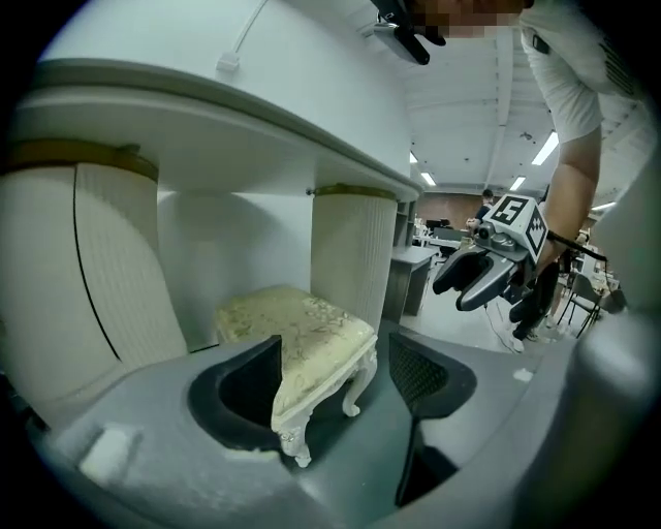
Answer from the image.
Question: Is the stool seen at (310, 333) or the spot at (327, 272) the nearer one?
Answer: the stool seen at (310, 333)

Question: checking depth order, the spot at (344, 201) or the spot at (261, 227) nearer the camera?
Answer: the spot at (344, 201)

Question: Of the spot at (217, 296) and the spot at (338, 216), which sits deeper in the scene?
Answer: the spot at (217, 296)

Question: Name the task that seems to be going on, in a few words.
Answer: Handling furniture with hand-held grippers

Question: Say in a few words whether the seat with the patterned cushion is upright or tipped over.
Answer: Upright on its legs

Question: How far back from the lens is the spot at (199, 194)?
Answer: 479 millimeters

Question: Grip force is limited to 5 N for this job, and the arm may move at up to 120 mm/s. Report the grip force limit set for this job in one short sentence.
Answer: The grip force limit is 5 N.

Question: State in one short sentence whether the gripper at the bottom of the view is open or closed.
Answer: The gripper is open.

